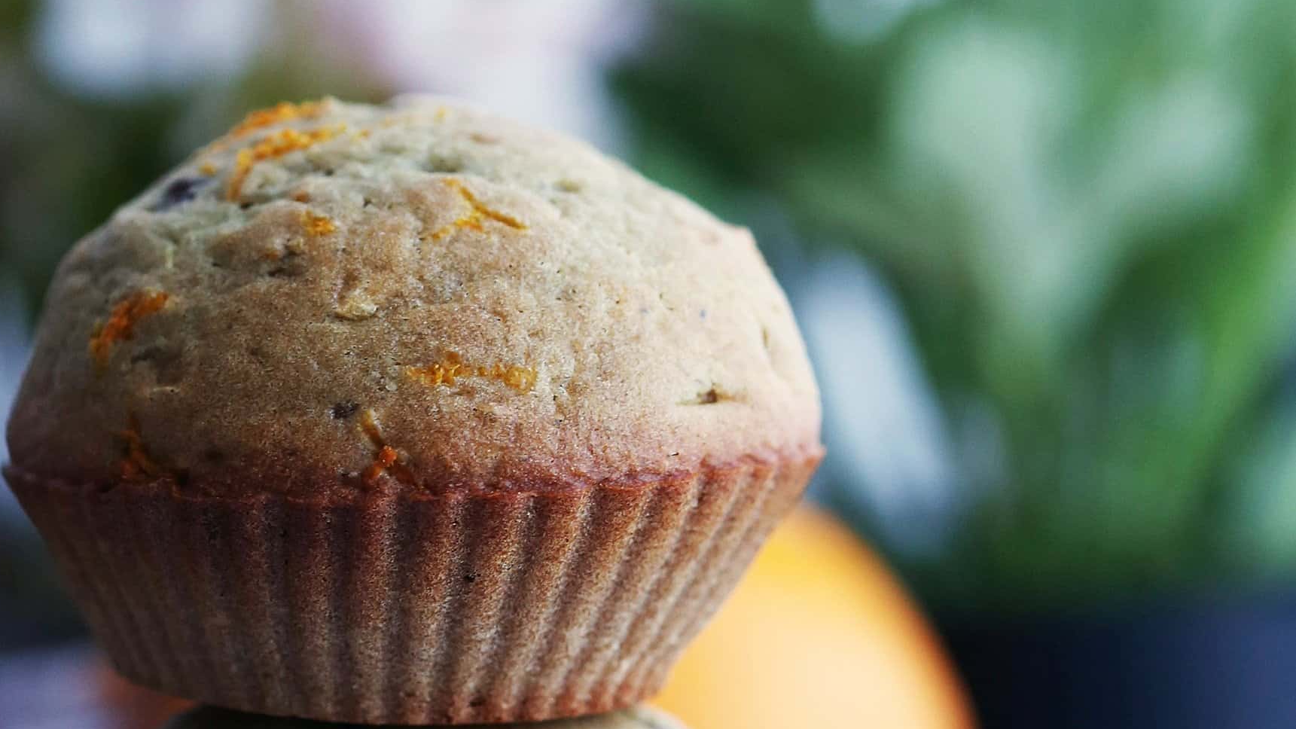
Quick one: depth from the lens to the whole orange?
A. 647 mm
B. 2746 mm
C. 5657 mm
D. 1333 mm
A
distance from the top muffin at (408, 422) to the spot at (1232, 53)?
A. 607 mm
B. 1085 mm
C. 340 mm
C
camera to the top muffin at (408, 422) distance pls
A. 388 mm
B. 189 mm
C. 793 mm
A
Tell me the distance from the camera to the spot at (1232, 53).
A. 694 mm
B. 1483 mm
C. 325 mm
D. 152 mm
A
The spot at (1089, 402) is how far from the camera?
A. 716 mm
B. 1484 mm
A
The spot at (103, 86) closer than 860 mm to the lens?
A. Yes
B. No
A
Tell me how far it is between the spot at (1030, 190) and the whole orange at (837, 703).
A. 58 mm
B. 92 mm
B
